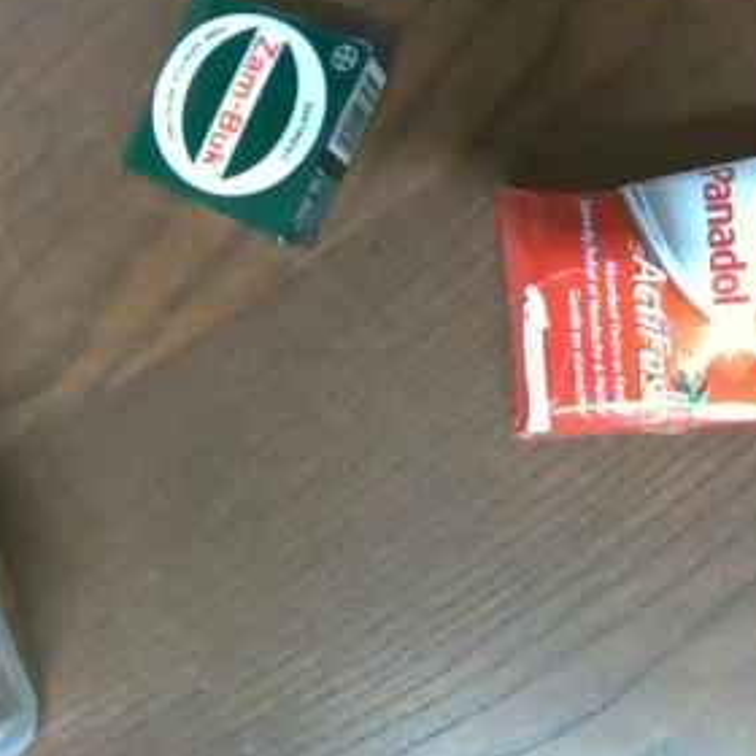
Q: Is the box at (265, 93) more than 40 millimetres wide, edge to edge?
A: Yep
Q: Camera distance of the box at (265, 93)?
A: 26.1 centimetres
